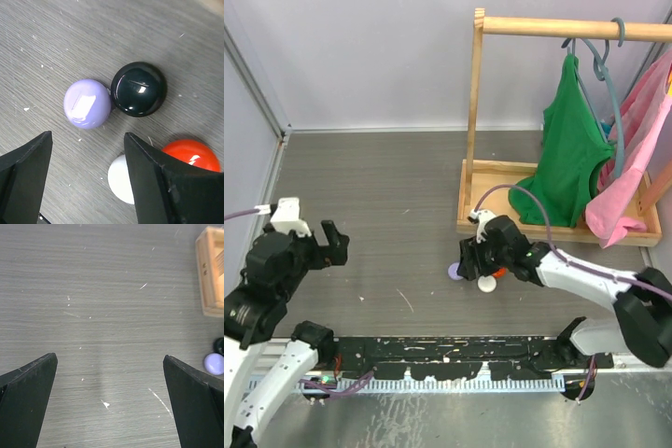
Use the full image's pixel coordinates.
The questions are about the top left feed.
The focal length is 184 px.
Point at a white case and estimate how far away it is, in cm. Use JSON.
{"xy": [123, 180], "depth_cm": 17.7}
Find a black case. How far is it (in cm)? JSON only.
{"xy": [138, 88], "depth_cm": 15.3}
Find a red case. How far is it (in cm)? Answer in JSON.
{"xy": [191, 156], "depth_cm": 14.7}
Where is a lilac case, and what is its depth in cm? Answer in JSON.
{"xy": [87, 103], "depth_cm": 17.2}
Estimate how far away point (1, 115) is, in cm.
24.5
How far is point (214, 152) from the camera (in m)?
0.158
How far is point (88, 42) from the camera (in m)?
0.184
